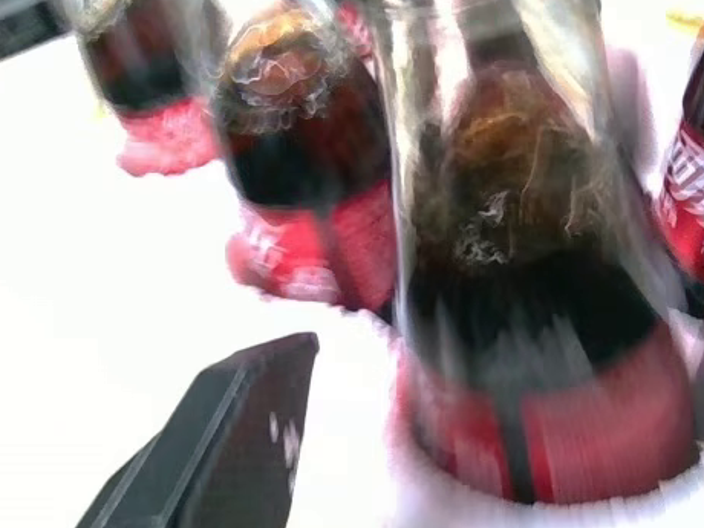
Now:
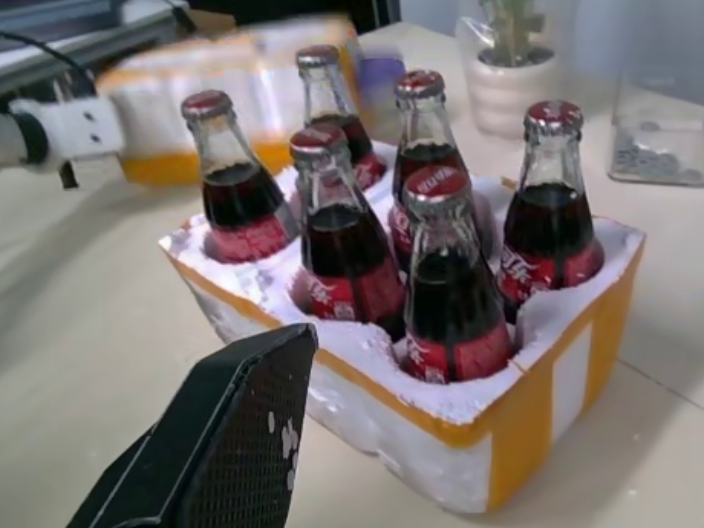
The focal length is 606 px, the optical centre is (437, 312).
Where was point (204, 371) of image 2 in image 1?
on the gripper
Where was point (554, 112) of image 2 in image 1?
out of view
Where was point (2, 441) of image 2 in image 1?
out of view
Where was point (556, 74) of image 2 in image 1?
out of view
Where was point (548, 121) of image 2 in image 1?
out of view
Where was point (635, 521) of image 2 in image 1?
out of view
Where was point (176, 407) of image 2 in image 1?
on the gripper
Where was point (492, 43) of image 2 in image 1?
out of view
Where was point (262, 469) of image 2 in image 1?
on the gripper
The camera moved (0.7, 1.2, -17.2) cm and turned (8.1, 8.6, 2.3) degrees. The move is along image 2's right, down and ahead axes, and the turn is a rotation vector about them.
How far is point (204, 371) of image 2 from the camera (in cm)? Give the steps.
In image 1: it moves with the camera, so can't triangulate
Estimated depth ≈ 7.6 cm
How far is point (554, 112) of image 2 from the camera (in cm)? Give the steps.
In image 1: out of view, so can't triangulate
Estimated depth ≈ 27.9 cm
